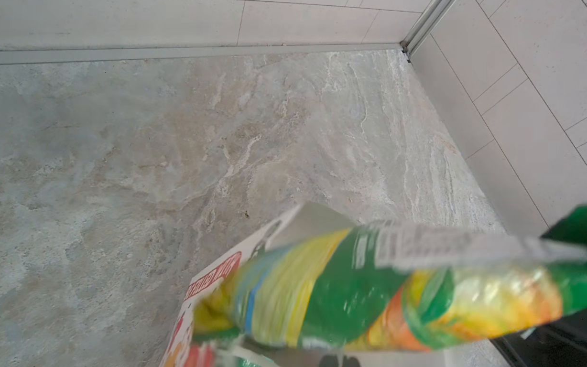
How far away does the spot at (27, 150) sit from the point where this was shot in centimeters?
Answer:
42.1 cm.
How far off is the spot at (460, 88) from whoever took this picture in centimeters?
Answer:
72.1 cm.
Tell me which of the spot at (101, 306) and the spot at (363, 348) is more distant from the lens.
Answer:
The spot at (101, 306).
please estimate depth for the spot at (338, 70)
Use centimeters.
Answer:
66.5 cm.
How far away from the viewer does the spot at (183, 173) sit in centimeters?
Answer:
46.8 cm.
I want to know how far the spot at (566, 159) is from the camera. Use centimeters.
Answer:
56.7 cm.
